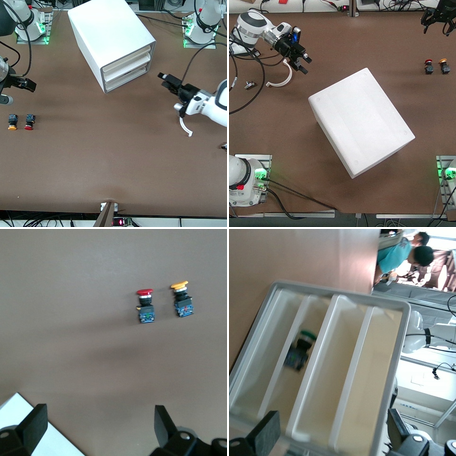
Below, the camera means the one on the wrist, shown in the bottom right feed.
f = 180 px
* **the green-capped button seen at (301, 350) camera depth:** 35.5 centimetres
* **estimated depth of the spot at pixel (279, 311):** 40.8 centimetres
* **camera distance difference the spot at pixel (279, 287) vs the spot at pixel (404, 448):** 30.7 centimetres
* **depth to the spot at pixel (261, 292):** 37.9 centimetres
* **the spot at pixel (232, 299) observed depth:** 31.9 centimetres
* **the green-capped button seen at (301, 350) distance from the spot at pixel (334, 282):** 46.9 centimetres
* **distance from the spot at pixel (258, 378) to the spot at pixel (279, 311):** 15.0 centimetres
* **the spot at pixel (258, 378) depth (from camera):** 39.2 centimetres
